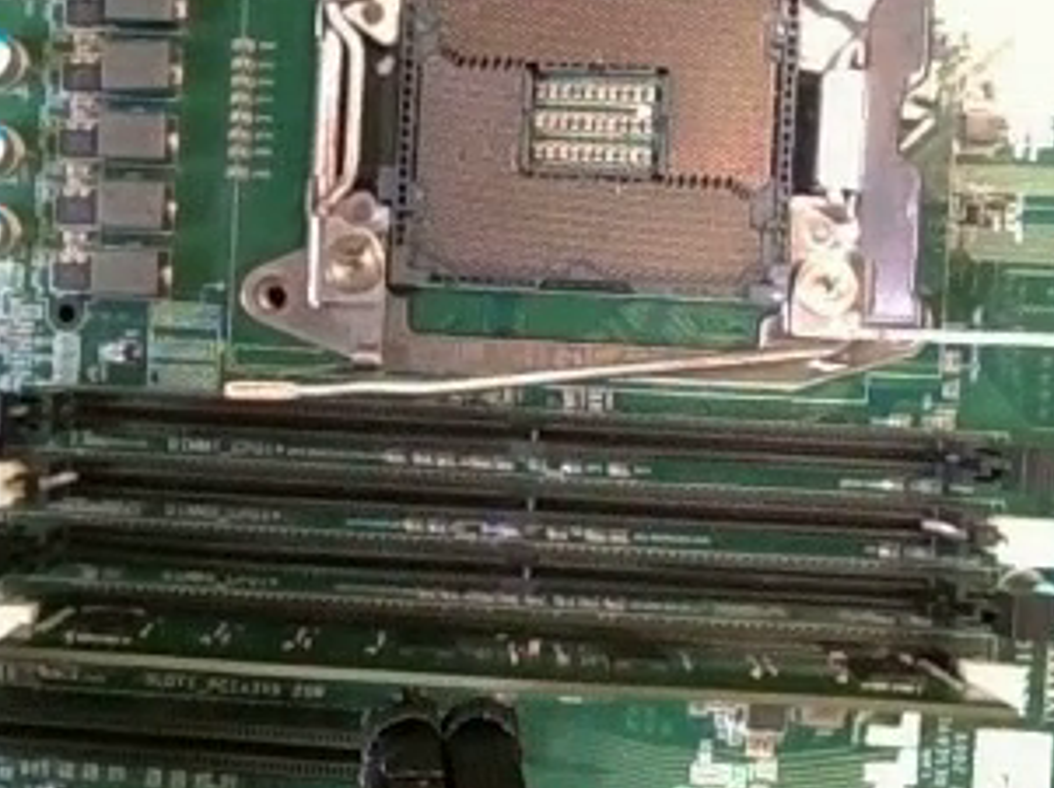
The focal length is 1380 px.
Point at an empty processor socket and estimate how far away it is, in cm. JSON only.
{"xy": [586, 113], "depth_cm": 20.6}
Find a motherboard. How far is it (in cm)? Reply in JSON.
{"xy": [99, 29], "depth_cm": 21.2}
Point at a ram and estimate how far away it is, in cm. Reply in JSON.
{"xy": [621, 656], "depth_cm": 20.4}
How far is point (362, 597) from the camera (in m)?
0.209
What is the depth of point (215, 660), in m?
0.198
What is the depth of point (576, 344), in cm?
20.6
